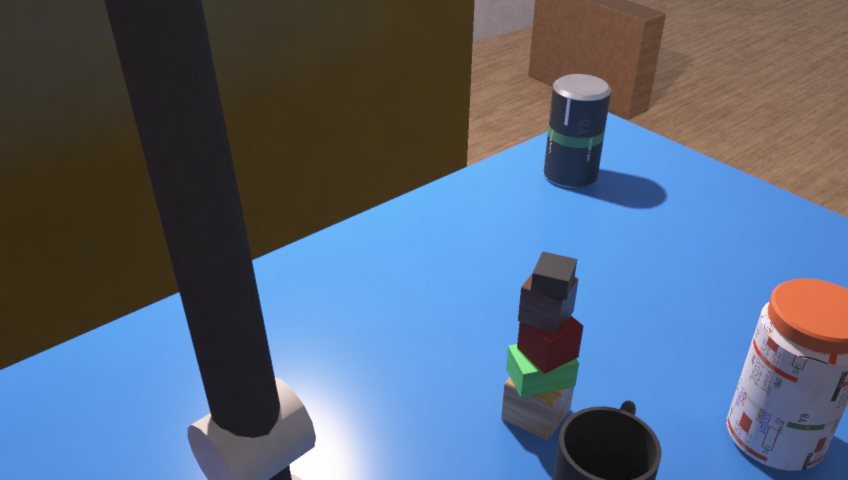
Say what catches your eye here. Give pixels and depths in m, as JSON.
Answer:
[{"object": "can", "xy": [576, 130], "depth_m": 0.927}, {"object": "jar", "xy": [794, 377], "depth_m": 0.579}]

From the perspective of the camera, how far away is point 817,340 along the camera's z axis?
0.559 meters

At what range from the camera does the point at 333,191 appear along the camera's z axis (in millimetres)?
1271

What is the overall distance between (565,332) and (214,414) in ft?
0.868

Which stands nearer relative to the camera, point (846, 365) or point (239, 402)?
point (239, 402)

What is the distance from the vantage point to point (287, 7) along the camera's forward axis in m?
1.066

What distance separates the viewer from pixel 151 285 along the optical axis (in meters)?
1.124

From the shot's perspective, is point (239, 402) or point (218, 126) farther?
point (239, 402)

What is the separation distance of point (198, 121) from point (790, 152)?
9.521 ft

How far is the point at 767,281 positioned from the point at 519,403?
0.340 meters

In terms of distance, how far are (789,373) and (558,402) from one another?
0.558ft

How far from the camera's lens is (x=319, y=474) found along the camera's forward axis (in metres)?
0.628

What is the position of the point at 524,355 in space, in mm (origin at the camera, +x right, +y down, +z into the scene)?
(79, 91, 639)

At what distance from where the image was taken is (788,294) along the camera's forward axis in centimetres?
59.4

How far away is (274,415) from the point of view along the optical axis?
19.59 inches

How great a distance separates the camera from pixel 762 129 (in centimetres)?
305.0

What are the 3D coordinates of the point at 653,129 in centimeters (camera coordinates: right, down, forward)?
(85.9, -41.4, 304.1)

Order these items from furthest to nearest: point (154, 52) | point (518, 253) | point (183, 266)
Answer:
point (518, 253)
point (183, 266)
point (154, 52)
